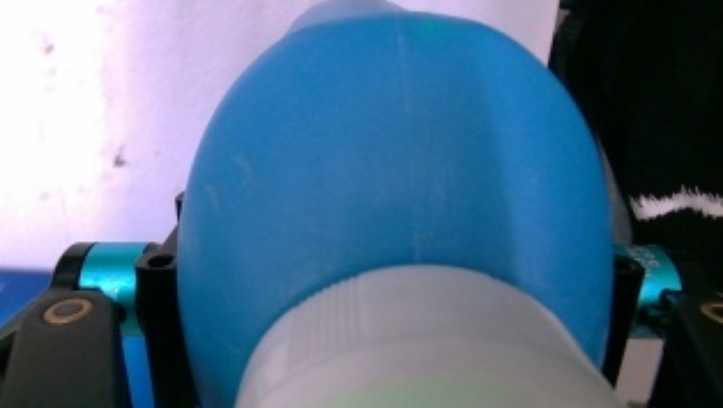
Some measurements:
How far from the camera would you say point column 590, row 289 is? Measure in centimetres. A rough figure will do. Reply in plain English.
9cm.
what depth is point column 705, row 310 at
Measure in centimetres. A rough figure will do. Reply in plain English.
Close to 9cm.
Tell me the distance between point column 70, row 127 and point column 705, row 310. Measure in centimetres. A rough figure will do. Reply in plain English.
It's about 32cm.
